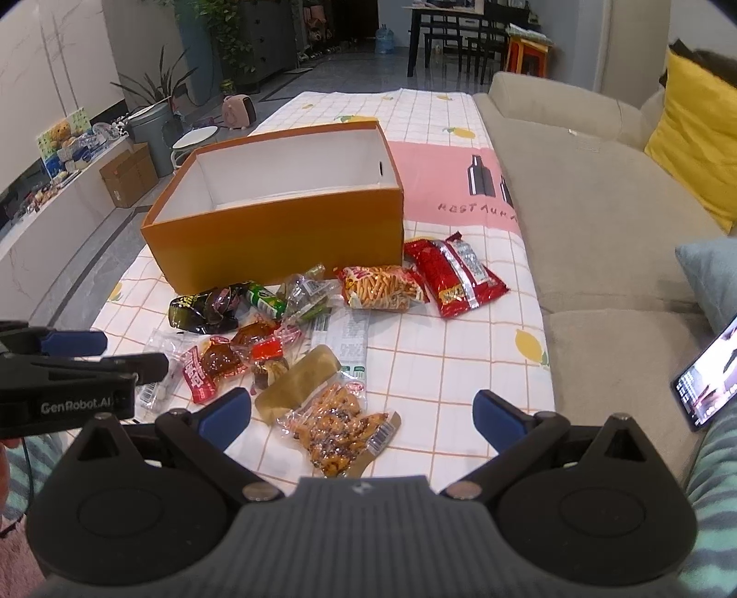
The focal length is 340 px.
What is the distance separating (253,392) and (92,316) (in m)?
1.056

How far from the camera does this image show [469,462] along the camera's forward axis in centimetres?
26.2

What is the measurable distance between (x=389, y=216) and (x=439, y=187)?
23.3 cm

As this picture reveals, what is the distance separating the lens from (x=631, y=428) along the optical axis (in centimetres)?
6.8

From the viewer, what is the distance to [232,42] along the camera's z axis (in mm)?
2097

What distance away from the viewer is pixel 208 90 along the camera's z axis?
2280mm

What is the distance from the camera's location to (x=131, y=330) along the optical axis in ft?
1.210

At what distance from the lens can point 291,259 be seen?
373 mm

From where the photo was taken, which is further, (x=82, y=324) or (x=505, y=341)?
(x=82, y=324)

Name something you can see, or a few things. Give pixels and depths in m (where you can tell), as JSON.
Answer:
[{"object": "table", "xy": [442, 359], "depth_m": 0.328}, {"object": "snacks", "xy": [294, 341], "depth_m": 0.344}, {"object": "dark glossy wrapper", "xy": [202, 311], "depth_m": 0.362}, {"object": "yellow cushion", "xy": [695, 143]}, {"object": "beige sofa", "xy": [599, 221], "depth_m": 0.470}, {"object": "orange box", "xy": [276, 230], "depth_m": 0.342}]

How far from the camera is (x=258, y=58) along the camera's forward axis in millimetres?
2381

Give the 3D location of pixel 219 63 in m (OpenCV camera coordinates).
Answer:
(-1.276, -2.186, 2.250)

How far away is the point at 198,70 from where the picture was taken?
2064 millimetres

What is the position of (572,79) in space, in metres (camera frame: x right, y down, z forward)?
(1.465, -1.639, 1.683)

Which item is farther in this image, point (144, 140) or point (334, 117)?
point (144, 140)

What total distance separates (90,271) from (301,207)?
133.3 centimetres

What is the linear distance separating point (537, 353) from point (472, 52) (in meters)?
4.265

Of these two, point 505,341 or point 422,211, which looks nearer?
point 505,341
